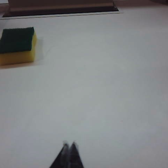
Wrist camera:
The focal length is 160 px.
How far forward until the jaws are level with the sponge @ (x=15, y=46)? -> 24.6 cm
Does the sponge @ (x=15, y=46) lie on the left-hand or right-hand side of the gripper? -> left
